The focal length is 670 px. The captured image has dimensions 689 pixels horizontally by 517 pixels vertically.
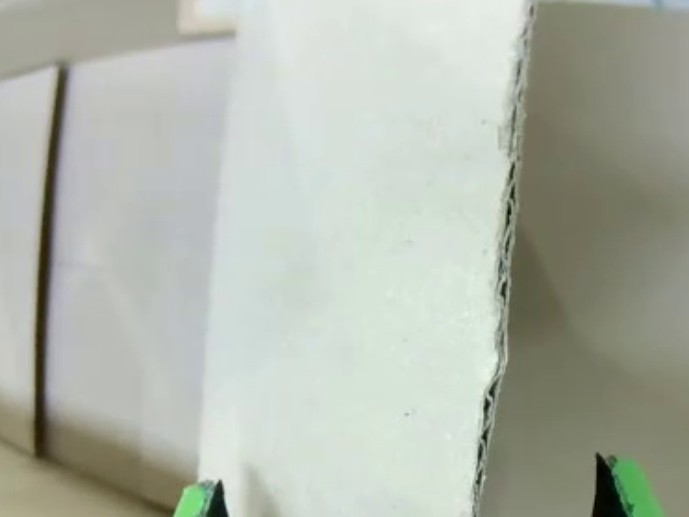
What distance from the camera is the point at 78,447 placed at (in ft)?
1.224

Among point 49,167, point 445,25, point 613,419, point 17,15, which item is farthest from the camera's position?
point 49,167

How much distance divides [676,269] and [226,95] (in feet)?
0.719

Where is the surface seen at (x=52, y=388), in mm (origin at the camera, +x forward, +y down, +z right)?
(388, 76, -182)

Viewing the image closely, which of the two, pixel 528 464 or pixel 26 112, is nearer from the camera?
pixel 528 464

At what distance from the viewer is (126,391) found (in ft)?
1.150

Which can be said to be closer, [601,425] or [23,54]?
[601,425]

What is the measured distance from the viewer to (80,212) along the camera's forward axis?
379 mm

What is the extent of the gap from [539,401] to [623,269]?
0.059 m

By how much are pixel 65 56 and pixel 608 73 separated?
0.303 metres

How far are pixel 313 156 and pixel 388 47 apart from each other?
0.031m

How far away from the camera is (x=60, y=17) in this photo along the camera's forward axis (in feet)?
0.968

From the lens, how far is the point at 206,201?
32.5cm

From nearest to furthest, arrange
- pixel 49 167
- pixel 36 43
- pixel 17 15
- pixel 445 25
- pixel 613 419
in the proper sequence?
pixel 445 25, pixel 613 419, pixel 17 15, pixel 36 43, pixel 49 167

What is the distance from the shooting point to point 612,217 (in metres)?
0.235

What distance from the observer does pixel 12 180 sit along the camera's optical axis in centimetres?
41.9

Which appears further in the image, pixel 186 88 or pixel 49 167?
pixel 49 167

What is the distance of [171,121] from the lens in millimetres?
342

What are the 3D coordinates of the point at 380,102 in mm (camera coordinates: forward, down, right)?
(136, -32, 7)

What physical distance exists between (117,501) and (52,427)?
3.20 inches

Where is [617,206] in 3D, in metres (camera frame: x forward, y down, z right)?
(0.234, -0.021, 0.099)

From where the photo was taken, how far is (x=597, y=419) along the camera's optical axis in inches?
9.14

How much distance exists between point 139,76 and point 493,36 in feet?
0.940
